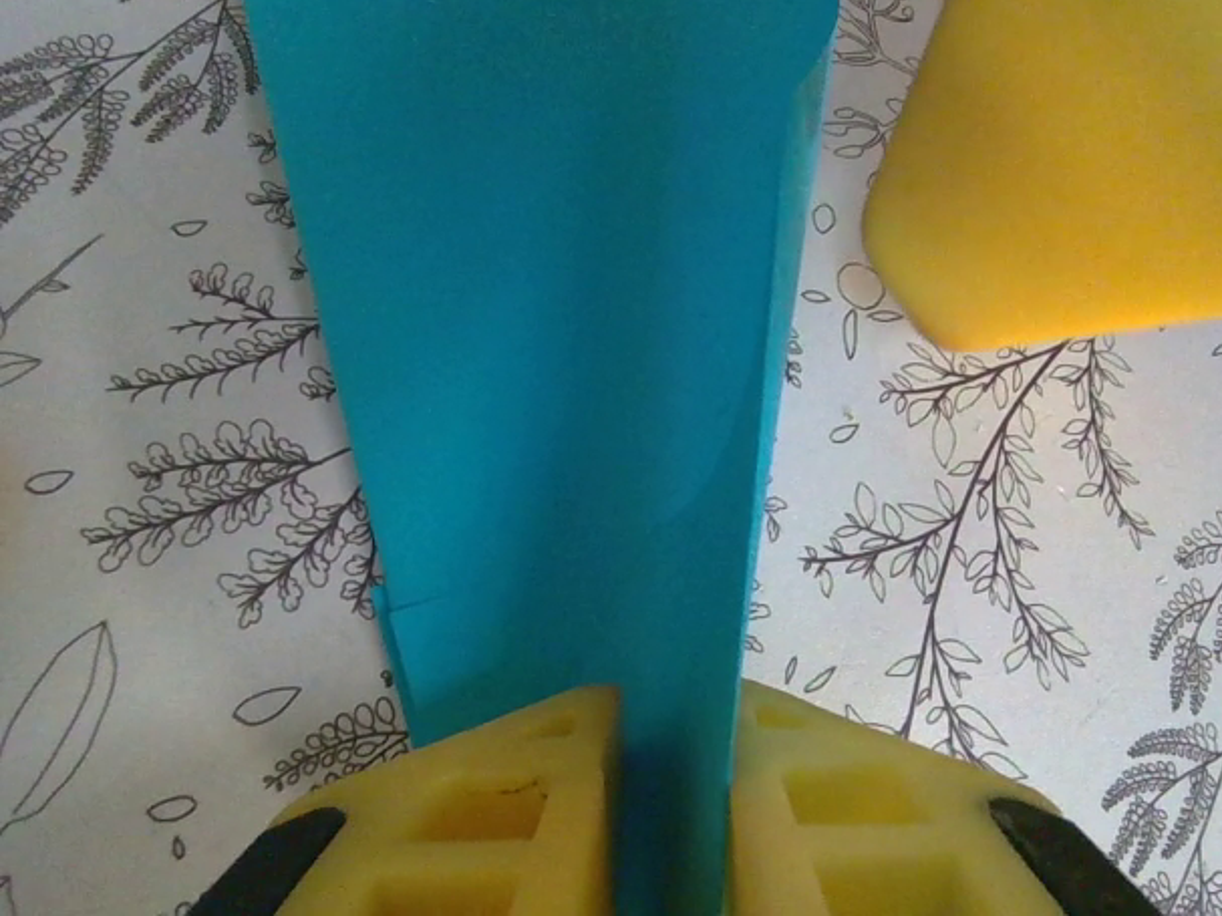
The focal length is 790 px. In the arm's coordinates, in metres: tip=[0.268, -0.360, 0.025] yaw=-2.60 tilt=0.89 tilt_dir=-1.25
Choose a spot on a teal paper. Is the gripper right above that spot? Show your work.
Teal paper: pixel (552, 162)
Going straight down, the gripper lands at: (666, 721)
Offset right in the image ≈ -0.017 m
Offset up in the image ≈ 0.082 m
Image right, in the arm's axes = (cos(yaw), sin(yaw)) = (cos(-2.60), sin(-2.60)) = (-0.857, -0.516)
Image up, in the arm's axes = (-sin(yaw), cos(yaw)) = (0.516, -0.857)
Move = offset right · image right + offset up · image up = -0.017 · (-0.857, -0.516) + 0.082 · (0.516, -0.857) = (0.057, -0.062) m
New position = tip + move = (0.268, -0.360) + (0.057, -0.062) = (0.325, -0.422) m
Length of the move = √(0.057² + (-0.062)²) = 0.084 m
Lined up (within 0.02 m)? 0.084 ≥ 0.02, so no
